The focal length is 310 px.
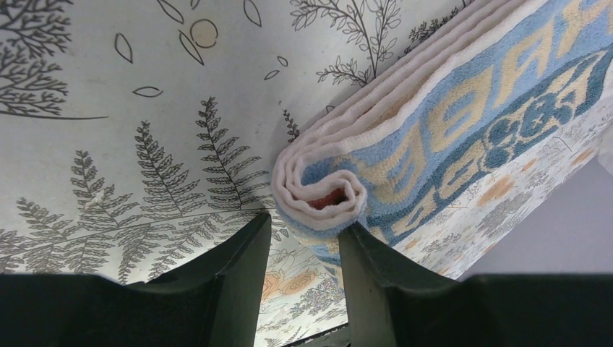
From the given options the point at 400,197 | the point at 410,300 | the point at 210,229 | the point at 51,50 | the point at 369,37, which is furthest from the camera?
the point at 400,197

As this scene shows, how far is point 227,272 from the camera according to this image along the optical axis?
3.01 inches

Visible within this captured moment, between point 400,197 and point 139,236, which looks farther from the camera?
point 400,197

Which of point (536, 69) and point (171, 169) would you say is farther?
point (536, 69)

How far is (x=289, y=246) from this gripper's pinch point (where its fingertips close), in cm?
3.9

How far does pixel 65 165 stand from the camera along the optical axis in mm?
84

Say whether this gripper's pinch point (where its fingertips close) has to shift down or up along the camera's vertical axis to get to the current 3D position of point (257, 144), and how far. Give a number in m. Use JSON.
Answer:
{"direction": "up", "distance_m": 0.031}

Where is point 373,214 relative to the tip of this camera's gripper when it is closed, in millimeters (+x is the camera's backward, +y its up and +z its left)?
(-13, 0, -37)

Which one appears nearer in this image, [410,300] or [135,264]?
[410,300]

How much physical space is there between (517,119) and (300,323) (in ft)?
0.804

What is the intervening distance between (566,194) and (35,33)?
0.827 meters

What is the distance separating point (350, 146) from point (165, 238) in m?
0.081

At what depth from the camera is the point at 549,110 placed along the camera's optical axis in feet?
0.623

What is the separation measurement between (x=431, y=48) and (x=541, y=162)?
0.364 m

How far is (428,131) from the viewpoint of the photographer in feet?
0.462

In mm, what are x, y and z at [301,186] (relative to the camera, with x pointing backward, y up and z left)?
(-122, -4, 3)

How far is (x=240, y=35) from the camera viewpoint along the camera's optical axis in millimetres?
85

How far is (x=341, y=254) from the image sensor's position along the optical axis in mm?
128

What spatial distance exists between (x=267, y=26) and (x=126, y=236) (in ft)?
0.286

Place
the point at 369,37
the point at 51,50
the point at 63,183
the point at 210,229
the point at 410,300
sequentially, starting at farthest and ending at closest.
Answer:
the point at 210,229 → the point at 369,37 → the point at 63,183 → the point at 51,50 → the point at 410,300

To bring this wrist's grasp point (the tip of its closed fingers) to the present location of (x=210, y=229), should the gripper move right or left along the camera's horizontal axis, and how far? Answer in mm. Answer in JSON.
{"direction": "left", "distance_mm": 39}

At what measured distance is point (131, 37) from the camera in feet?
0.237

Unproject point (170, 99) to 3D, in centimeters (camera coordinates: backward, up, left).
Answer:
(-8.7, 2.2, 3.9)

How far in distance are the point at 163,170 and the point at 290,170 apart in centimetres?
4.5

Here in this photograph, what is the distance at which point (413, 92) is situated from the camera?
11.8 centimetres

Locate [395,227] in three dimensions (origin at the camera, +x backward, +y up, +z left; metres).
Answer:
(-0.186, -0.031, -0.053)

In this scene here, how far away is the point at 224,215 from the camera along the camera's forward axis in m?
0.132
